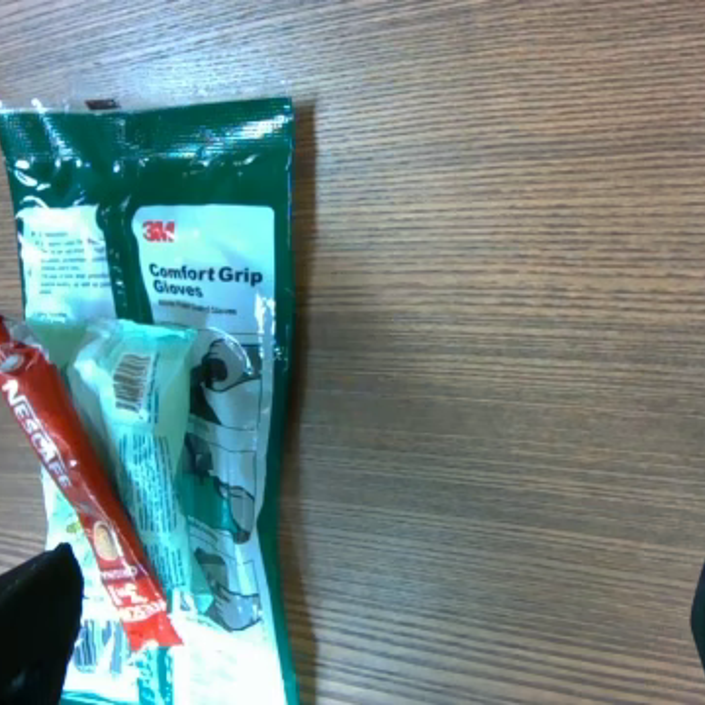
Would lining up on the package at (147, 187) mean heading right? Write 1 for yes and 0 for no.
Answer:
0
Looking through the gripper camera, what's the vertical distance between the gripper's aim line and the package at (147, 187)? Tell me briefly.
Answer:
You need 1.0 inches up.
How far is the package at (147, 187) from me, looking through this camera? Tell me briefly.
Answer:
Its depth is about 9.8 inches.
